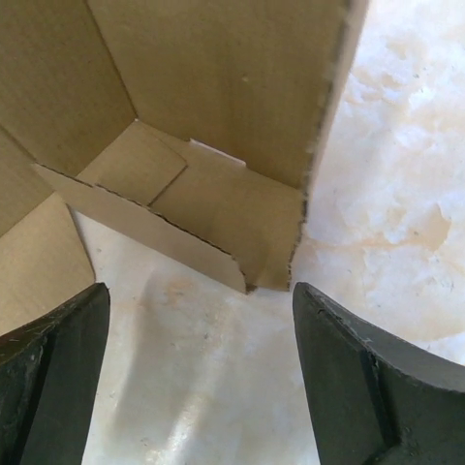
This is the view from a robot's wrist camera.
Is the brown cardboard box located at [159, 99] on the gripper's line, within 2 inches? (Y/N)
Y.
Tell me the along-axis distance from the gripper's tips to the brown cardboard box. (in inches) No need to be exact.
3 inches.
